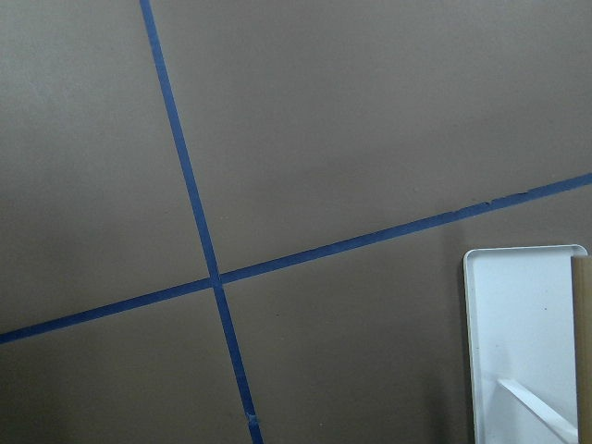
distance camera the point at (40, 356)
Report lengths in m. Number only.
0.426
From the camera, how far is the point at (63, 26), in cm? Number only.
44.0
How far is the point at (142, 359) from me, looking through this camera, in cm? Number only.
41.7
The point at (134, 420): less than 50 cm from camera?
yep
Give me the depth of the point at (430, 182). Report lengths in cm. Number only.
40.1
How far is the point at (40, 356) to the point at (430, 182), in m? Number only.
0.417
